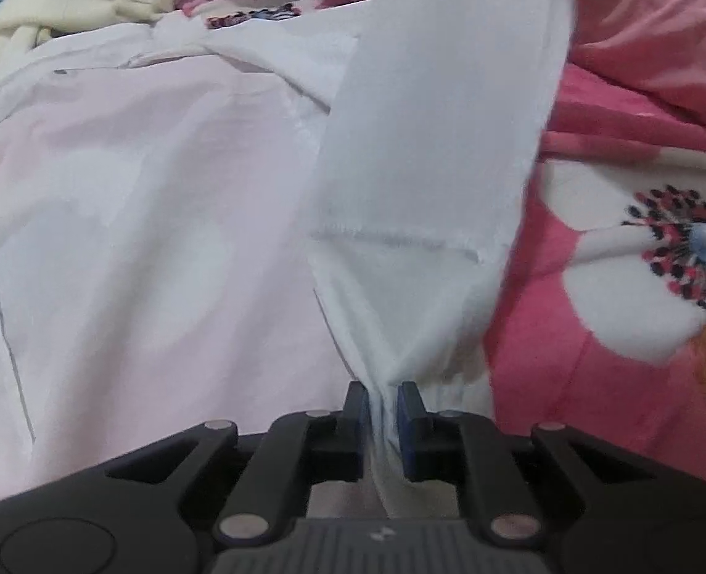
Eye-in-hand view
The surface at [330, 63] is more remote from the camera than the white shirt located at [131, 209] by 65 millimetres.
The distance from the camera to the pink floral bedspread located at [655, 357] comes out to 187 millimetres.
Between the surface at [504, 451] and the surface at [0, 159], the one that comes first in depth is the surface at [504, 451].
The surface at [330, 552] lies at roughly 55 millimetres from the camera.
